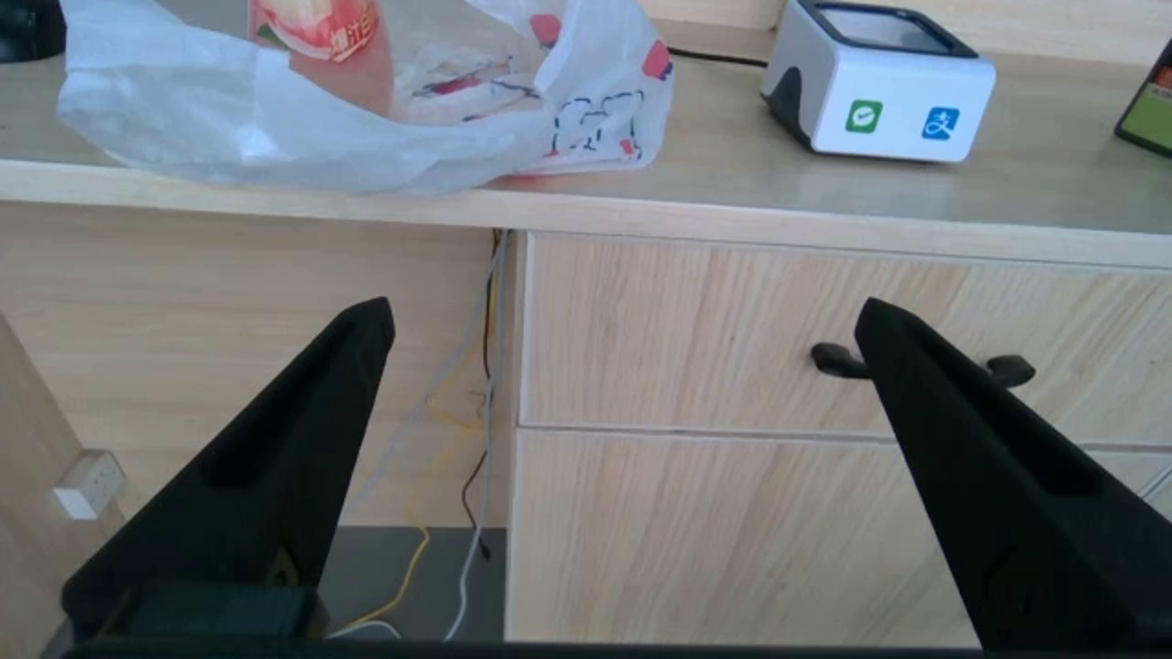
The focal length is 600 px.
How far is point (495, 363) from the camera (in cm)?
86.7
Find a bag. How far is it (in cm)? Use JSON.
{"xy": [189, 101], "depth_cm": 17.8}
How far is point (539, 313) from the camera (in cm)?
32.3
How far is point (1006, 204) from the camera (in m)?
0.315
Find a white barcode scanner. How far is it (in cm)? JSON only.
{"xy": [876, 90], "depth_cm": 32.6}
